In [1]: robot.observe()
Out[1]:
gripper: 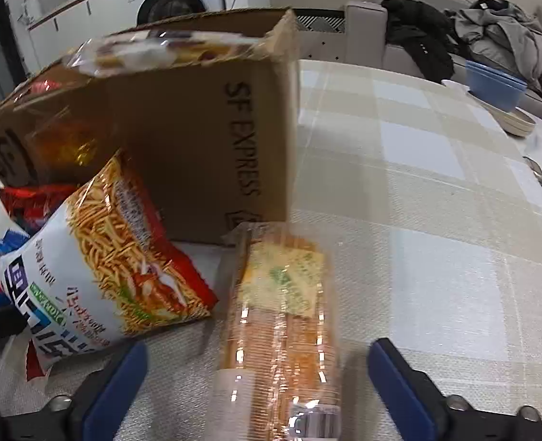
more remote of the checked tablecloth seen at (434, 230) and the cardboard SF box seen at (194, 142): checked tablecloth
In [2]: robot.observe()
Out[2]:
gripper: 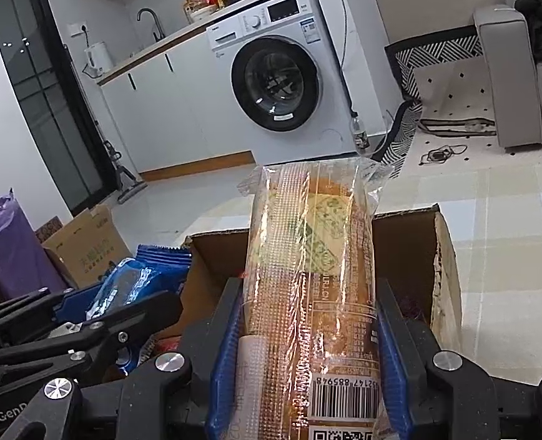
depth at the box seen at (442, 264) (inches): 8.4
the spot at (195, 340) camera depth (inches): 3.6
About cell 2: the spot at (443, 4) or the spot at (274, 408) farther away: spot at (443, 4)
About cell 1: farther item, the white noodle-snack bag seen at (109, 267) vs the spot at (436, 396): white noodle-snack bag seen at (109, 267)
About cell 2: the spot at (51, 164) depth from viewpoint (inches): 117.4
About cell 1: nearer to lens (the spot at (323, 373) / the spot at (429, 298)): spot at (323, 373)
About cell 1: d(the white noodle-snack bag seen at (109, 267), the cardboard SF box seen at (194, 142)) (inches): 2.7
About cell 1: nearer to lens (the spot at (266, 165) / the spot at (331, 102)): spot at (266, 165)
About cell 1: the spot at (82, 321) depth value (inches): 4.2
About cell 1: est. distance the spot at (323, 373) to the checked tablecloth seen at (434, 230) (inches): 5.9
